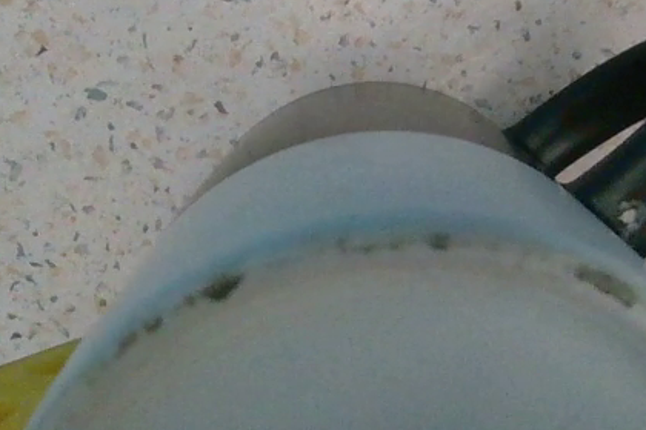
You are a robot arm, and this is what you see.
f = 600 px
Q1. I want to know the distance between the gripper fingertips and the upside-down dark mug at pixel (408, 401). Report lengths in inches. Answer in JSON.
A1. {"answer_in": 1.6}

